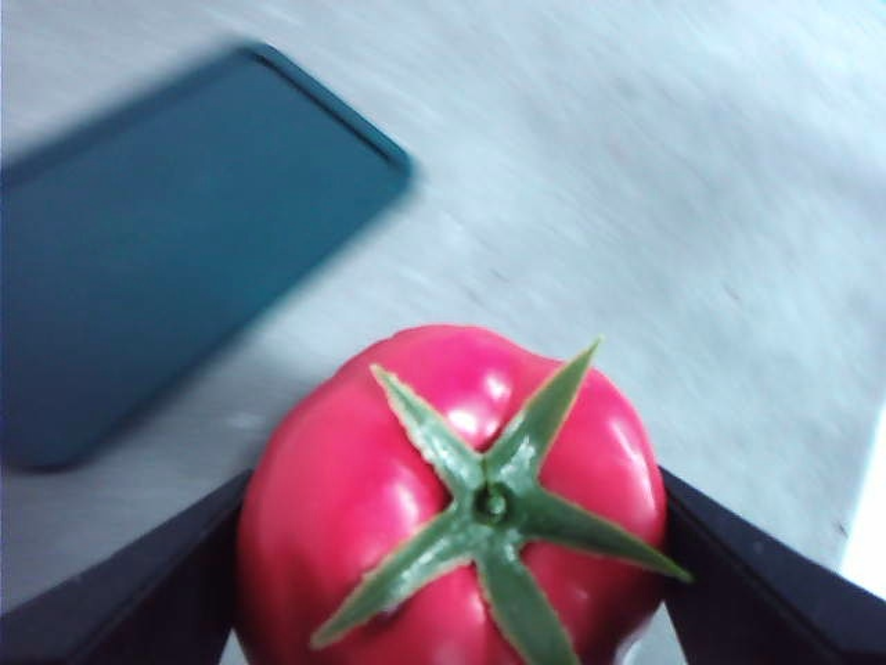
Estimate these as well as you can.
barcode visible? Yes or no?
no
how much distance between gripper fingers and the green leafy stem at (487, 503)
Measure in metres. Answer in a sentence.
Distance from the claw tips to the green leafy stem at (487, 503) is estimated at 0.023 meters.
